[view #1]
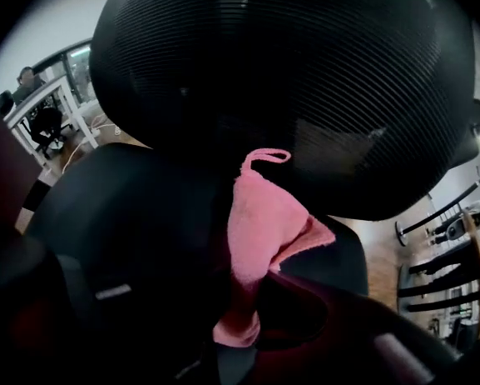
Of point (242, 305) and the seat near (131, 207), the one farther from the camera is the seat near (131, 207).
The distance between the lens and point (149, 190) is 14.2cm.
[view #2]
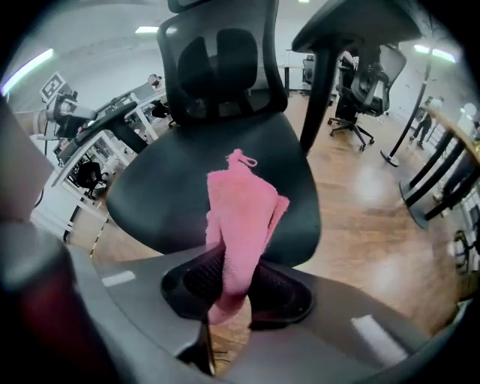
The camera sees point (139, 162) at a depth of 26.8cm.
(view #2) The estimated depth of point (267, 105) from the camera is 36.1cm.
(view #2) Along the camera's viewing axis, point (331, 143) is 95.5cm out.
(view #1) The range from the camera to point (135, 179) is 14.7cm.
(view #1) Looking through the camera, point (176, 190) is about 14.7cm away.
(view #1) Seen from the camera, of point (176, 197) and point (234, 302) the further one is point (176, 197).
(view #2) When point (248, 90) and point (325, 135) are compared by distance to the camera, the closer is point (248, 90).
